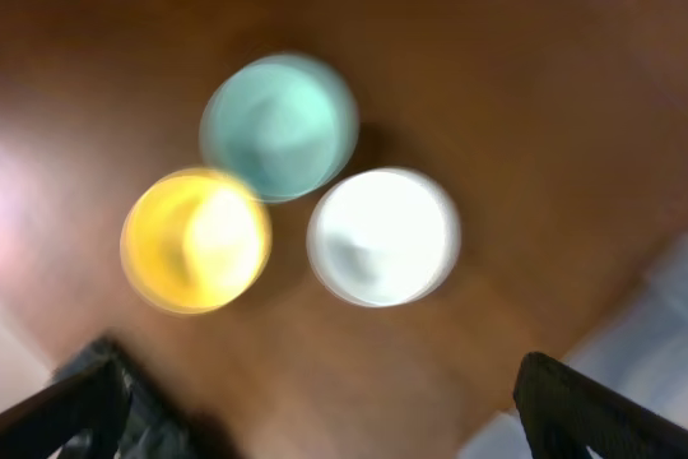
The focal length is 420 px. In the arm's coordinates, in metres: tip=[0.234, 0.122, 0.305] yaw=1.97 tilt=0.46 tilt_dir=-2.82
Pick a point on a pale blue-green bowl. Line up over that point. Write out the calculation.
Pale blue-green bowl: at (280, 120)
Spot straight below the gripper: (313, 263)
Offset right in the picture ≈ -0.035 m
Offset up in the picture ≈ 0.142 m
Picture right, in the arm's axes = (cos(yaw), sin(yaw)) = (cos(1.97), sin(1.97)) = (-0.389, 0.921)
Picture up, in the arm's axes = (-sin(yaw), cos(yaw)) = (-0.921, -0.389)
Move = offset right * picture right + offset up * picture up = -0.035 * (-0.389, 0.921) + 0.142 * (-0.921, -0.389) = (-0.117, -0.087) m
New position = tip + move = (0.234, 0.122) + (-0.117, -0.087) = (0.117, 0.035) m
Length of the move = sqrt((-0.117)^2 + (-0.087)^2) = 0.146 m
Lined up before moving (within 0.02 m)? 0.146 >= 0.02, so no
